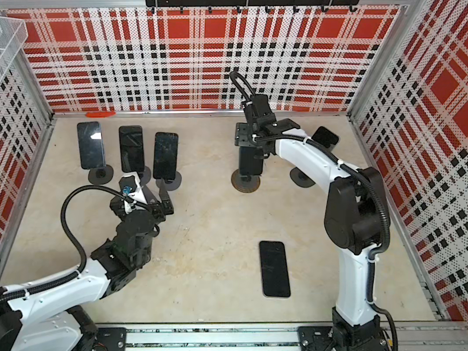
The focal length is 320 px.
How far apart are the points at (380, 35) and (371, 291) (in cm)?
79.7
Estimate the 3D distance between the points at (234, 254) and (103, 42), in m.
0.766
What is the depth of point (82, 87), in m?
1.192
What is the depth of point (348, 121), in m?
1.228
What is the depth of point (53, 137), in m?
1.172
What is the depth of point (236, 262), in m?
0.880
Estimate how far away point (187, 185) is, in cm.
103.4
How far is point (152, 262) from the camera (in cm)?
87.7
